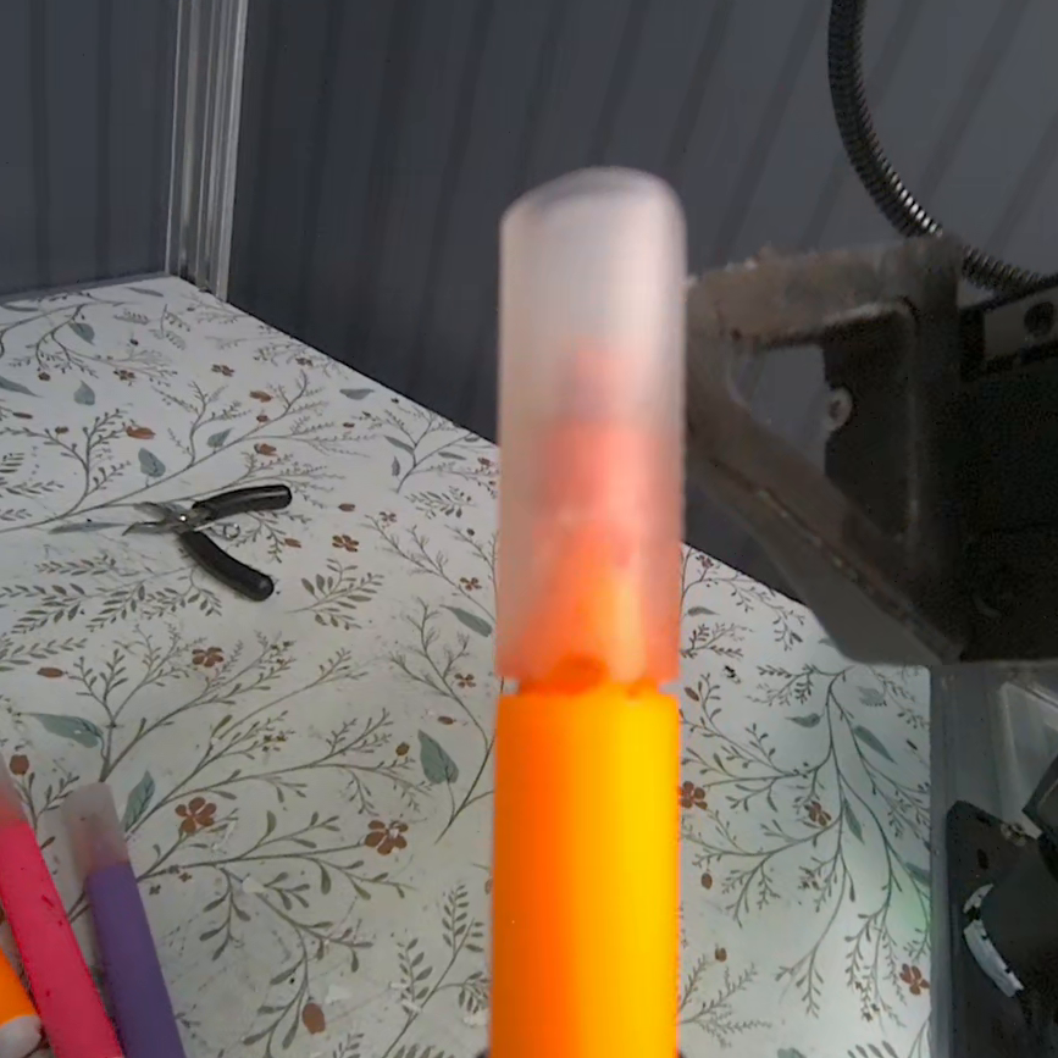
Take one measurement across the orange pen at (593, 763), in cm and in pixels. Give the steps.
Real span ≈ 1.4 cm
Opposite edges: (495, 762), (677, 765)
Apparent span = √((677 − 495)² + (765 − 762)²) = 182 px
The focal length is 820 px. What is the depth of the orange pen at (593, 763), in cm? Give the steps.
Depth = focal length × real span / apparent span = 820 × 1.4 / 182 = 6.3 cm
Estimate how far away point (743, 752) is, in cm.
47.6
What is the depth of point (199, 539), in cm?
44.4
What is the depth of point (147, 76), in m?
0.656
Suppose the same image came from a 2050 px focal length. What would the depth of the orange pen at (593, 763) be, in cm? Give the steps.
Depth = focal length × real span / apparent span = 2050 × 1.4 / 182 = 15.8 cm
